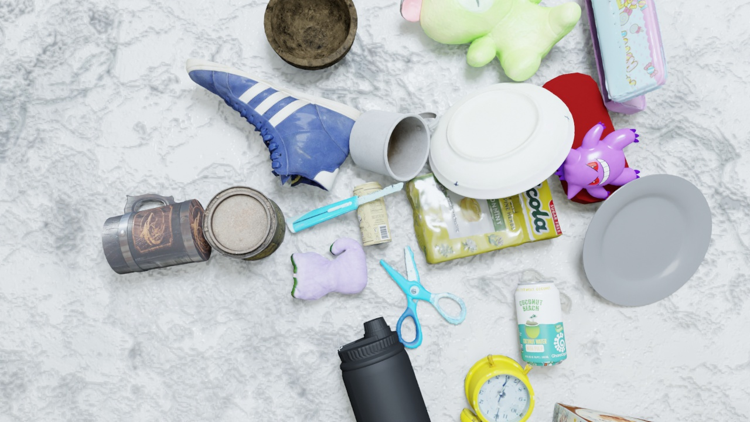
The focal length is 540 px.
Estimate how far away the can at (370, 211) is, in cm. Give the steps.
Edges: (366, 182), (378, 244)
Real size across the view ≈ 8.2 cm
Apparent size = √((378 − 366)² + (244 − 182)²) = 63 px
Distance from the camera = focal length × real size ÷ apparent size = 540 × 8.2 ÷ 63 = 70.3 cm
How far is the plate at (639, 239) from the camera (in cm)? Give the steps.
Edges: (646, 175), (646, 304)
Real size across the view ≈ 16.5 cm
Apparent size = 304 − 175 = 129 px
Distance from the camera = focal length × real size ÷ apparent size = 540 × 16.5 ÷ 129 = 69.1 cm
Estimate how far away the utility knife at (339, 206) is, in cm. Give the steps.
Edges: (288, 227), (403, 183)
Real size across the view ≈ 15.8 cm
Apparent size = √((403 − 288)² + (227 − 183)²) = 123 px
Distance from the camera = focal length × real size ÷ apparent size = 540 × 15.8 ÷ 123 = 69.4 cm
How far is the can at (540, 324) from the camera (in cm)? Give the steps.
Edges: (535, 282), (545, 366)
Real size across the view ≈ 10.7 cm
Apparent size = √((545 − 535)² + (366 − 282)²) = 85 px
Distance from the camera = focal length × real size ÷ apparent size = 540 × 10.7 ÷ 85 = 68.0 cm
